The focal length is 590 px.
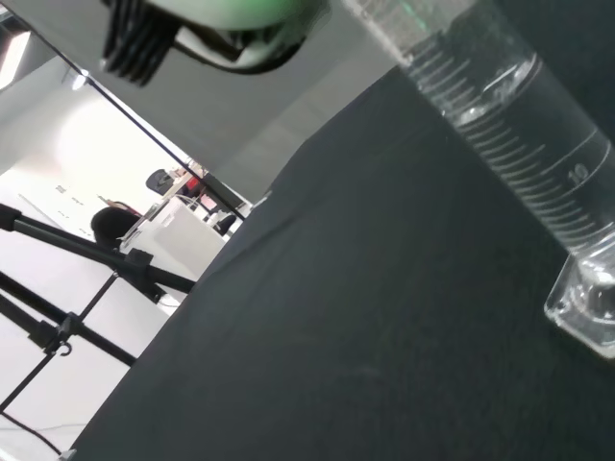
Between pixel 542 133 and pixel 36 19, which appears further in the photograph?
pixel 36 19

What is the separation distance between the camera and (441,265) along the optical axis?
273 mm

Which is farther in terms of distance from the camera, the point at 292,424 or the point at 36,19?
the point at 36,19

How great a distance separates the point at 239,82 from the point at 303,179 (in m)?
1.462

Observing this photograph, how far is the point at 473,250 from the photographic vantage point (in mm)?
261

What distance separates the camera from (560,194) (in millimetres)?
151

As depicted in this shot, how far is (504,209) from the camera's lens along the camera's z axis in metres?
0.267

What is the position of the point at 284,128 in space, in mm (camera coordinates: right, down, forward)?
(-92, -379, 2149)

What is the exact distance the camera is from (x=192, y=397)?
1.370 feet

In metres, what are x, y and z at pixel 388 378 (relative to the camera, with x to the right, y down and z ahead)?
(0.032, 0.060, 0.237)

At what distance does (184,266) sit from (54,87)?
5.837 metres

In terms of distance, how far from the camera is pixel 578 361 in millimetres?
168

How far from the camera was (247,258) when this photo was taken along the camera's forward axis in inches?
24.62

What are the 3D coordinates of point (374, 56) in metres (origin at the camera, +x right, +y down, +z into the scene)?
(0.198, -0.542, 1.818)

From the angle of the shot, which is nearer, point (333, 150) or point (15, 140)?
point (333, 150)

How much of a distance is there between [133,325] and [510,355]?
2647 mm

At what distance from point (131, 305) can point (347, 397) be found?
2.653 metres

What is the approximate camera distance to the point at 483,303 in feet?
0.736

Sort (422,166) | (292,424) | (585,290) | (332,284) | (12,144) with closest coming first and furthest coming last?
1. (585,290)
2. (292,424)
3. (332,284)
4. (422,166)
5. (12,144)

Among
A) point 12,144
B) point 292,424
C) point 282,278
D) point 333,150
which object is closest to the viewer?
point 292,424

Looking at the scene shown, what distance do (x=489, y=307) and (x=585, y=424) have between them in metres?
0.072

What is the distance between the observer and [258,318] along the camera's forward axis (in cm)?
43.5

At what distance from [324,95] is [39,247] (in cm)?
144.8
